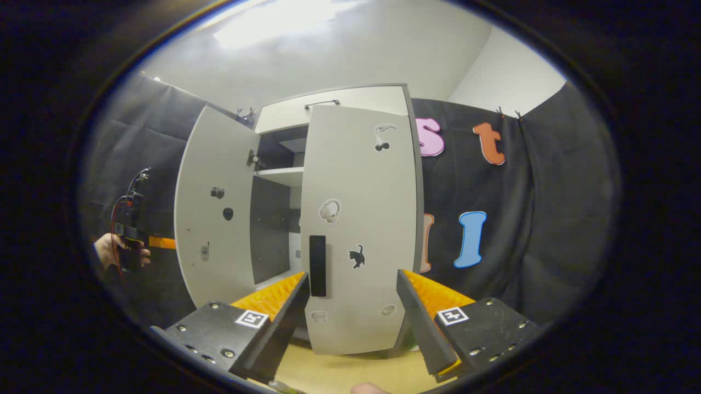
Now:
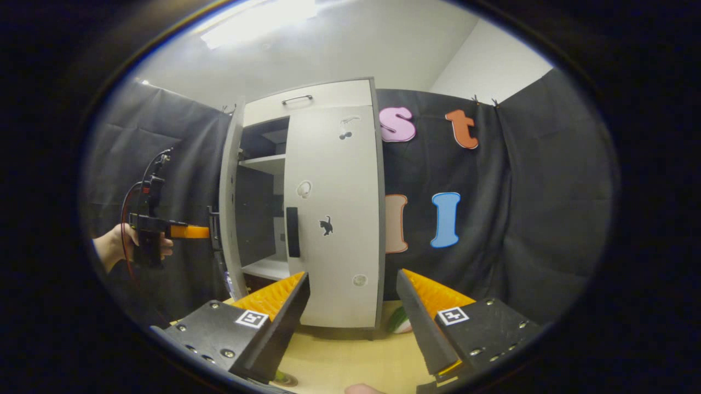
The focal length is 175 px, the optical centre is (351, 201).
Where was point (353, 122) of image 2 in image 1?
[389, 132]
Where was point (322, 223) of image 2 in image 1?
[350, 252]
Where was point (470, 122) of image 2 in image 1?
[496, 136]
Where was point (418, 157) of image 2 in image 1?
[447, 173]
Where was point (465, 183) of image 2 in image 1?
[492, 201]
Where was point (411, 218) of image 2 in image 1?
[436, 238]
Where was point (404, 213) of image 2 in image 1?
[430, 233]
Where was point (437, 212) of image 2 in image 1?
[463, 231]
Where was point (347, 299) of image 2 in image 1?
[370, 327]
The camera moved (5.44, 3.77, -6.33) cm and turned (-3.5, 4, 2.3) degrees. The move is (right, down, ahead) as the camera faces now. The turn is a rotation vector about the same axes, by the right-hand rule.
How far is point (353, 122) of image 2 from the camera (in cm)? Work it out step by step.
Same point in image 1: (389, 132)
Lens distortion: too large to triangulate
Depth ≈ 48.3 cm
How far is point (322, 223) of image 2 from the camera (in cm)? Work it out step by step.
Same point in image 1: (350, 252)
Lens distortion: too large to triangulate
Depth ≈ 47.4 cm
